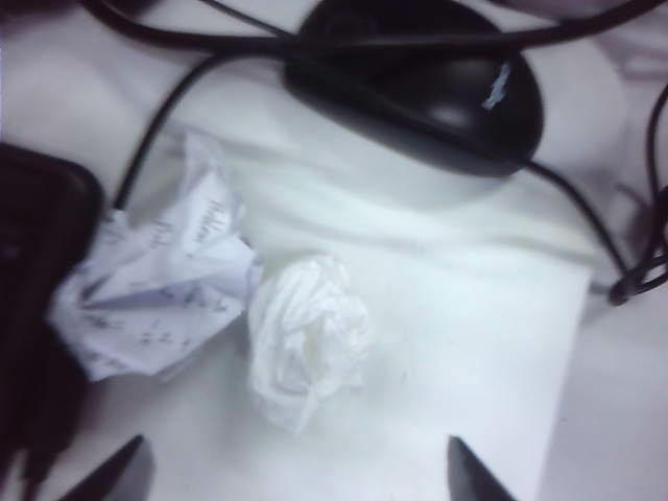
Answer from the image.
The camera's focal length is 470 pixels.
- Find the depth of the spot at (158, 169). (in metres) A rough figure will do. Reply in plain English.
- The depth is 0.19 metres.
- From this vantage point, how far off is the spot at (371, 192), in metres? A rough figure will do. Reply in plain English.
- Roughly 0.20 metres.
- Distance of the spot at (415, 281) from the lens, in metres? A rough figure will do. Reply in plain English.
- 0.19 metres or so.
